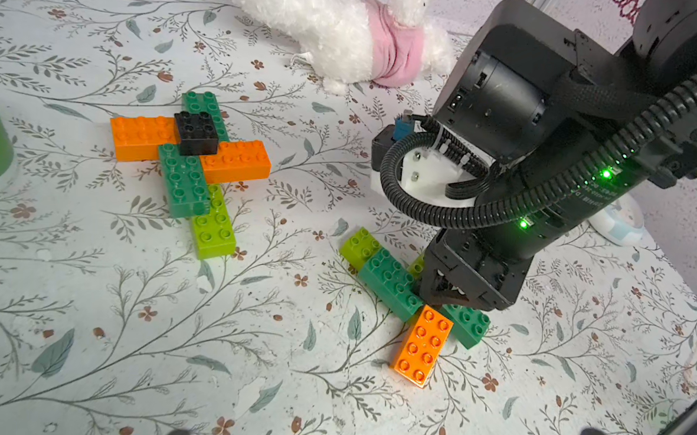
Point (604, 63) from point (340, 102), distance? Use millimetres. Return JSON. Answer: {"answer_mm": 393}
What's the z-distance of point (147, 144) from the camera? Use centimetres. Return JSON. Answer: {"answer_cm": 37.4}
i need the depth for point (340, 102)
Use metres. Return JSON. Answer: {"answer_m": 0.549}
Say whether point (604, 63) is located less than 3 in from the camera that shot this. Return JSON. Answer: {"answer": false}
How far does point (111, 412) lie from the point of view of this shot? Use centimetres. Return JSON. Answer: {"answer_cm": 29.0}
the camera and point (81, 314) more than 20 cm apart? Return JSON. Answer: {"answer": true}
